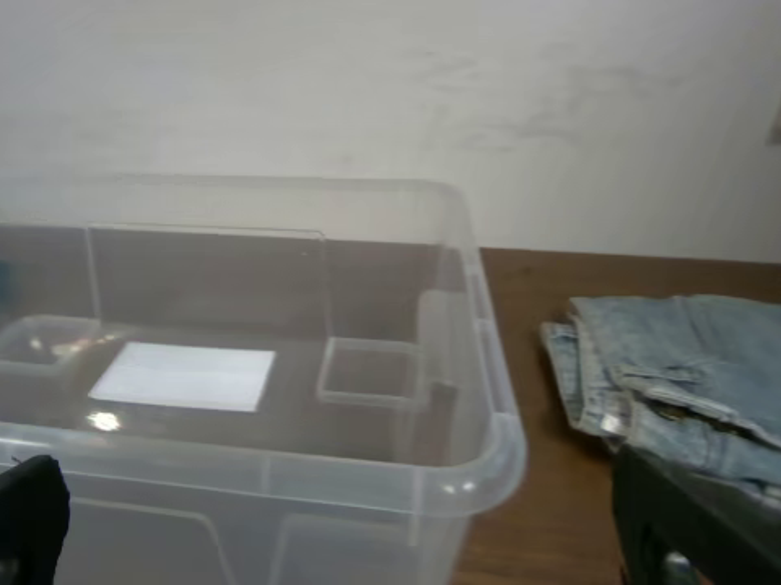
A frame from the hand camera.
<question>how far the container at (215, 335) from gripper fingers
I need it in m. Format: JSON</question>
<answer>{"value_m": 0.361}</answer>
